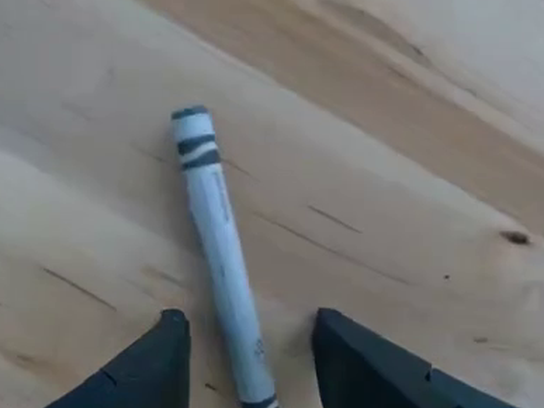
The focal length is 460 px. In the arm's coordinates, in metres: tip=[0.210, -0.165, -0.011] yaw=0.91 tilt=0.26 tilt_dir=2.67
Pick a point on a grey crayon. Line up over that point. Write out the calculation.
Grey crayon: at (229, 303)
Going straight down, the gripper lands at: (259, 329)
Gap right in the image ≈ -0.007 m
Gap up in the image ≈ 0.007 m
Image right, in the arm's axes = (cos(yaw), sin(yaw)) = (cos(0.91), sin(0.91)) = (0.614, 0.790)
Image up, in the arm's axes = (-sin(yaw), cos(yaw)) = (-0.790, 0.614)
Move = gap right × image right + gap up × image up = -0.007 × (0.614, 0.790) + 0.007 × (-0.790, 0.614) = (-0.010, -0.001) m
Target = tip + move = (0.210, -0.165) + (-0.010, -0.001) = (0.200, -0.166) m
Distance to move = √((-0.010)² + (-0.001)²) = 0.010 m
Lined up already (within 0.02 m)? 0.010 < 0.02, so yes
